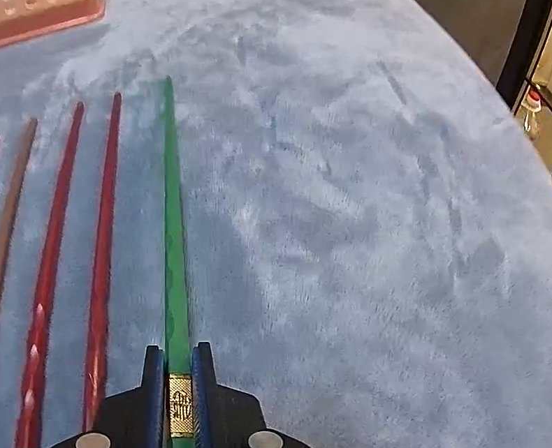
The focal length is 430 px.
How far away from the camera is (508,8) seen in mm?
826

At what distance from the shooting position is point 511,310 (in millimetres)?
174

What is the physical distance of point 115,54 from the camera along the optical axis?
10.99 inches

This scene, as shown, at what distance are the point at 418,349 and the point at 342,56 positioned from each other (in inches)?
8.44

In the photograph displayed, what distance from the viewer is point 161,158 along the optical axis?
0.693 feet

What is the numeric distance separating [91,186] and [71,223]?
0.078 feet

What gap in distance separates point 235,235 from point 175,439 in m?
0.10

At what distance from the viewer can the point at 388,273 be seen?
0.18 meters

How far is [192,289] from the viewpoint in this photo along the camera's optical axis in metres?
0.17

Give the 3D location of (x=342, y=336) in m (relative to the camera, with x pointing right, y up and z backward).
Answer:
(0.026, -0.042, -0.160)

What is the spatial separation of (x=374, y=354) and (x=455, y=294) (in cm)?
4.9

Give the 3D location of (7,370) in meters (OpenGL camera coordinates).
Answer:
(-0.100, -0.056, -0.135)

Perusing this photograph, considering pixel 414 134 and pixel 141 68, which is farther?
pixel 141 68

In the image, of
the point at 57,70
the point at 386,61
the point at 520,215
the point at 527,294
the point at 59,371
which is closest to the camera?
the point at 59,371

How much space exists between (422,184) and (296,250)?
0.270ft

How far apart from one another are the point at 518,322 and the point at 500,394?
0.04 m

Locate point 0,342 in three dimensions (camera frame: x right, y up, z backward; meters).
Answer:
(-0.108, -0.047, -0.141)

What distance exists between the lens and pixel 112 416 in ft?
0.25

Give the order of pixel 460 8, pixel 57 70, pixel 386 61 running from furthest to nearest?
pixel 460 8, pixel 386 61, pixel 57 70

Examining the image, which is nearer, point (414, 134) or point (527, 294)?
point (527, 294)

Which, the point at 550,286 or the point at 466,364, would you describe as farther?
the point at 550,286

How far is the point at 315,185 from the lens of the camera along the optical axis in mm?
207

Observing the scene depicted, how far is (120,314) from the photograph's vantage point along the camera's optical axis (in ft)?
0.51
